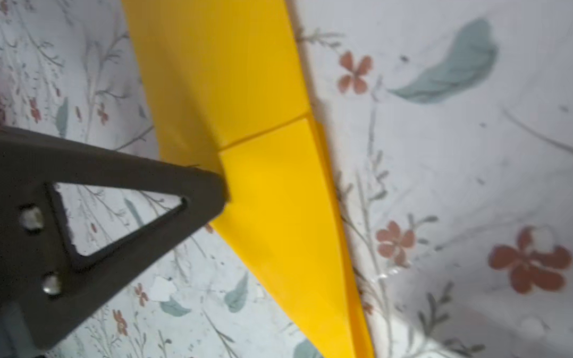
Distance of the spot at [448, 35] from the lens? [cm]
Somewhere near 9.0 cm.
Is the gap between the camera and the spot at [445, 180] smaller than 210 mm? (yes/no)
yes
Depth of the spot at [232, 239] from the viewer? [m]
I'd say 0.156 m.
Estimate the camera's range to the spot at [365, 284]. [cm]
About 11.6 cm from the camera.
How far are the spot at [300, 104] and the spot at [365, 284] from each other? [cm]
~6.0 cm
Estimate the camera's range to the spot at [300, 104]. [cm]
Estimated at 12.1 cm.
